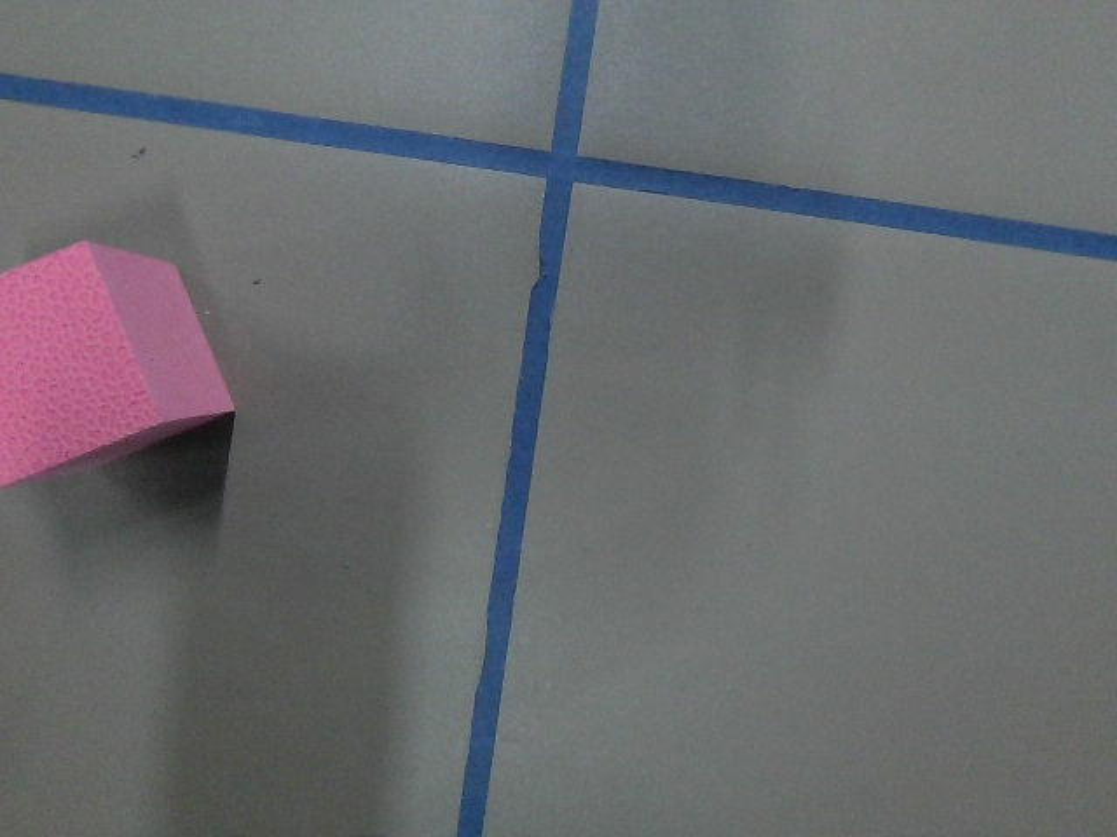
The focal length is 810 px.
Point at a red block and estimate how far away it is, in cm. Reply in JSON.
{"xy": [89, 356], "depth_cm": 24.8}
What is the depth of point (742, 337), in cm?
31.5
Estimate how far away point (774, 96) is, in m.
0.311
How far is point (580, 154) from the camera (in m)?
0.309
